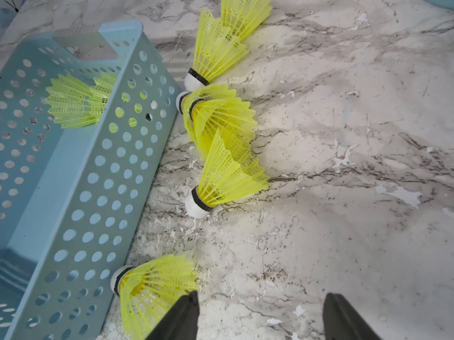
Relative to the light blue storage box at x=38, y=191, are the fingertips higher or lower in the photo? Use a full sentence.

In the photo, the fingertips appear lower than the light blue storage box at x=38, y=191.

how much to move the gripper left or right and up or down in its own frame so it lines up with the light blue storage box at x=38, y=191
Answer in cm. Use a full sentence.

In the tool frame, pointing the fingers straight at the light blue storage box at x=38, y=191 calls for a shift of 29.0 centimeters left and 5.9 centimeters down.

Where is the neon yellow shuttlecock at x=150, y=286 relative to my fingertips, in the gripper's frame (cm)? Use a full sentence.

The TCP reaches the neon yellow shuttlecock at x=150, y=286 after a tool-frame translation of 8.9 centimeters left, 7.3 centimeters down and 7.1 centimeters forward.

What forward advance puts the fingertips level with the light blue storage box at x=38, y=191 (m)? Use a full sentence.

Measured along the approach axis, the fingertips are short of the light blue storage box at x=38, y=191 by 0.199 meters.

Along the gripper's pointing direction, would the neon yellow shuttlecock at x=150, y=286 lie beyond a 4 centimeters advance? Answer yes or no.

yes

